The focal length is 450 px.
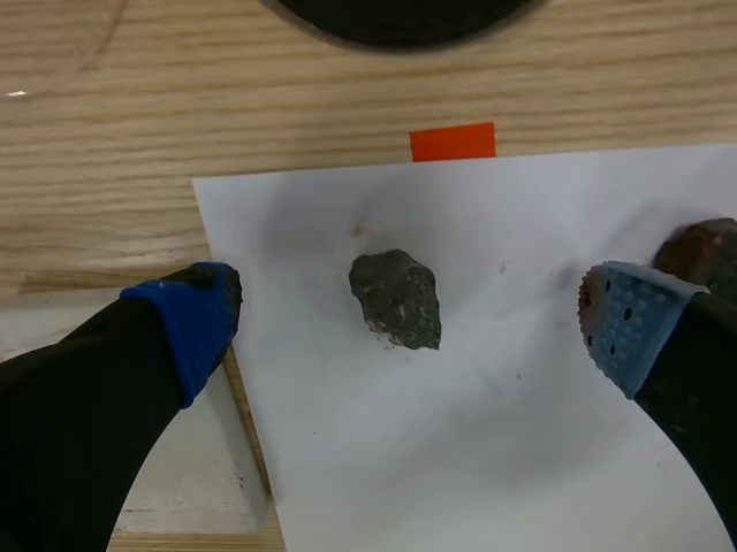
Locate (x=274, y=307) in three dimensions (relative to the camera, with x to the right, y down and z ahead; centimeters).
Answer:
(-2.9, 0.7, 13.4)

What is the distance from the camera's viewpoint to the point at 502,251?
0.12 meters

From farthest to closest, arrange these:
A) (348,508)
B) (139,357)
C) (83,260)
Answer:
(348,508) → (83,260) → (139,357)

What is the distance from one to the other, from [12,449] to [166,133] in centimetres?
8.2

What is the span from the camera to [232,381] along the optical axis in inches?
5.81

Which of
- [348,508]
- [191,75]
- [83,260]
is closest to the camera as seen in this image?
[191,75]

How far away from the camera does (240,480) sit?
154 millimetres

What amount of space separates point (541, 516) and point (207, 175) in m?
0.17

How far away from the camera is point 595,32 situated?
0.10 meters

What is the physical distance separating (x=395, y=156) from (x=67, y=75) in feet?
0.27

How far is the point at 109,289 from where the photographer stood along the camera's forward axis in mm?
131

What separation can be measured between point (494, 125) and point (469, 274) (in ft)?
0.13

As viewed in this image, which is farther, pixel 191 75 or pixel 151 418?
pixel 191 75

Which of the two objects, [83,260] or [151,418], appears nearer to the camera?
[151,418]

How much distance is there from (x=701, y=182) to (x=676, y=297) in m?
0.05

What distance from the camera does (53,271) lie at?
0.14m

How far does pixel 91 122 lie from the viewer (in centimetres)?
11.3

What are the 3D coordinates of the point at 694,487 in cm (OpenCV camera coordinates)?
(11.3, 7.1, 15.7)

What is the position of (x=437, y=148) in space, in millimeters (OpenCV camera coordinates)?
(16, -33, 110)

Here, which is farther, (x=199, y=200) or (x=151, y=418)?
(x=199, y=200)

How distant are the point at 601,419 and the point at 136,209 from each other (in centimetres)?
15.5

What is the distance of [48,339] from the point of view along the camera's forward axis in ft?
0.42

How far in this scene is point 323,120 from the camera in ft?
0.36
